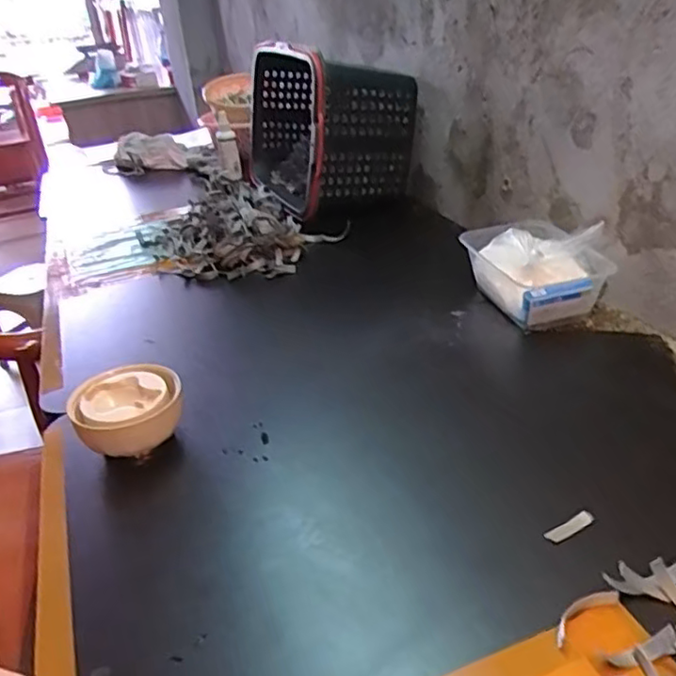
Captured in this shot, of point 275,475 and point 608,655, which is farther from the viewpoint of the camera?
point 275,475

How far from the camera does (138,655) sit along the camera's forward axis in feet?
1.23

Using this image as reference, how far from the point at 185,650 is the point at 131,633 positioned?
1.55 inches

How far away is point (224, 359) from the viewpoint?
2.259ft

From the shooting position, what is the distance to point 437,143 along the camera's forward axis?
1.01 m

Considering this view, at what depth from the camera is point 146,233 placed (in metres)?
1.06

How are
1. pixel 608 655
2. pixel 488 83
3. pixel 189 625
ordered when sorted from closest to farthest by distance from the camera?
pixel 608 655 < pixel 189 625 < pixel 488 83

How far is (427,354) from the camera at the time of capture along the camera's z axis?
0.65 meters

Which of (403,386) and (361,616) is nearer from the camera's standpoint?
(361,616)

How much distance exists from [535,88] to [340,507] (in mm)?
556

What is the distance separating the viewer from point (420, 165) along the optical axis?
105.5cm

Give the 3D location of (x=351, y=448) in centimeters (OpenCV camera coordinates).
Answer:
(1.1, 9.1, 52.0)

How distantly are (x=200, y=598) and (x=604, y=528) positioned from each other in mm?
273

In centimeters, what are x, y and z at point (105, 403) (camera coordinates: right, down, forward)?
(-19.7, 5.5, 53.3)

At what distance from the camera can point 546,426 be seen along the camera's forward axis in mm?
523

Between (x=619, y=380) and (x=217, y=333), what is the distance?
1.412 ft

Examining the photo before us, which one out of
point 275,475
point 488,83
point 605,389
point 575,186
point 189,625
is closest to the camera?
point 189,625

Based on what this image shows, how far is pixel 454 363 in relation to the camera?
63.1cm

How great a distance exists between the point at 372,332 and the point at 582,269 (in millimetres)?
237

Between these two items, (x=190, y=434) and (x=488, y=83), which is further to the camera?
(x=488, y=83)

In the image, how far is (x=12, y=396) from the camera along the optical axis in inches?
80.36

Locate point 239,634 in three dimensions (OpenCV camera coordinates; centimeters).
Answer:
(-5.9, 17.8, 37.8)

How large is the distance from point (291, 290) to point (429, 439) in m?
0.37
